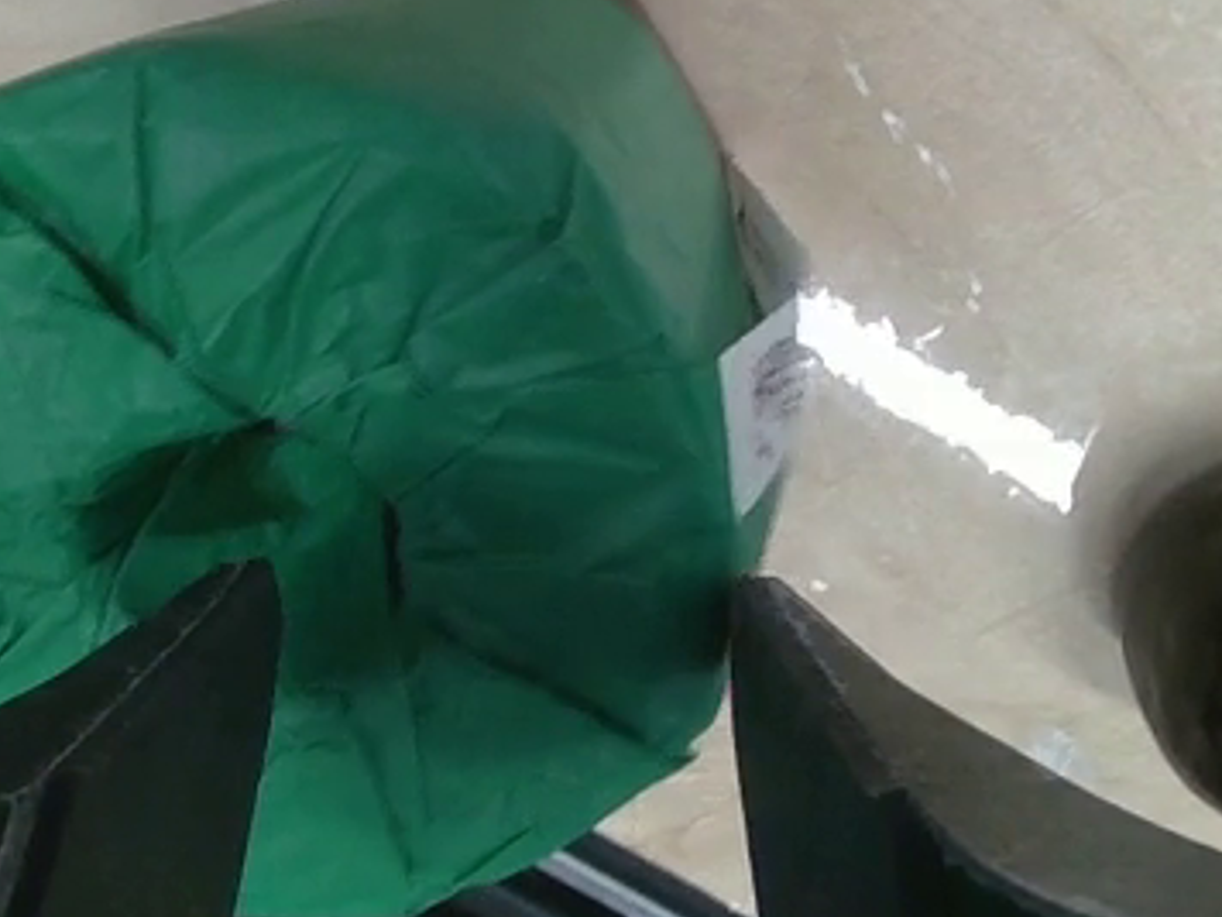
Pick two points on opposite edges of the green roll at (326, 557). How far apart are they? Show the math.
Physical size ≈ 10.6 cm
Opposite edges: (181, 32), (423, 909)
Apparent size = √((423 - 181)² + (909 - 32)²) = 910 px
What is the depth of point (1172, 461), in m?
0.24
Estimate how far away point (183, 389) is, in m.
0.14
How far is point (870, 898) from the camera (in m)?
0.09
